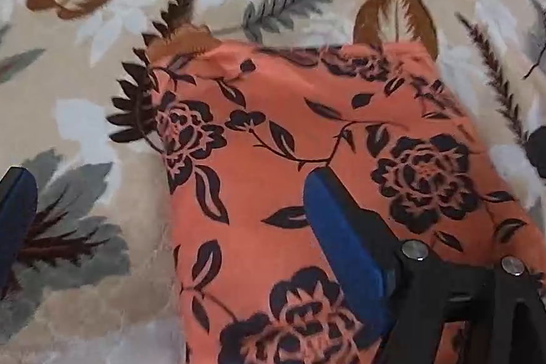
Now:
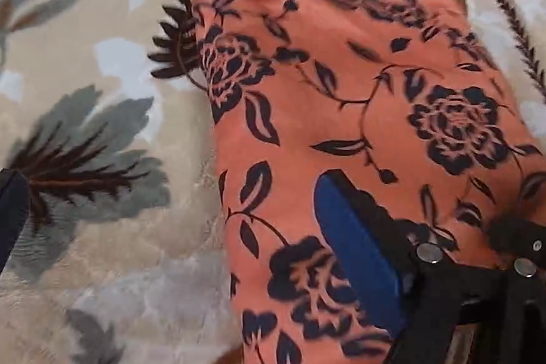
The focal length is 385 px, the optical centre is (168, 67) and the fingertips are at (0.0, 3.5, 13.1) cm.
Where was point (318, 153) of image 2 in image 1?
[269, 227]
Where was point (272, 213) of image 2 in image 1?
[222, 290]
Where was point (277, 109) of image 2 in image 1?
[228, 182]
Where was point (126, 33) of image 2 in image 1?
[86, 93]
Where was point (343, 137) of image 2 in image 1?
[300, 202]
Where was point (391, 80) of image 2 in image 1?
[353, 137]
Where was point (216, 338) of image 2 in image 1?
out of view
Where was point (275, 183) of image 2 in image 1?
[225, 261]
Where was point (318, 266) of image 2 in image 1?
[267, 340]
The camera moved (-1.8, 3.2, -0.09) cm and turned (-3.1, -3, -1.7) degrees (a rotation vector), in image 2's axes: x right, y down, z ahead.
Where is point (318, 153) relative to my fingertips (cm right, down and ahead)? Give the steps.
Same point in image 1: (269, 227)
Lens distortion: too large to triangulate
Depth by eye ≈ 18.9 cm
Right of the camera ≈ 7.9 cm
Down from the camera ≈ 4.5 cm
From the fingertips = (right, down, depth) - fingertips = (7.9, 4.5, 18.9) - (0.0, 3.5, 13.1) = (7.9, 1.0, 5.8) cm
If I closed now, would that point be between the fingertips? no
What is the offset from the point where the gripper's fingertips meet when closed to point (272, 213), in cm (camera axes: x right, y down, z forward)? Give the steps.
Same point in image 1: (222, 290)
Lens distortion: too large to triangulate
Depth by eye ≈ 17.5 cm
Right of the camera ≈ 5.1 cm
Down from the camera ≈ 7.2 cm
From the fingertips = (right, down, depth) - fingertips = (5.1, 7.2, 17.5) - (0.0, 3.5, 13.1) = (5.1, 3.7, 4.4) cm
If I closed now, would that point be between the fingertips? no
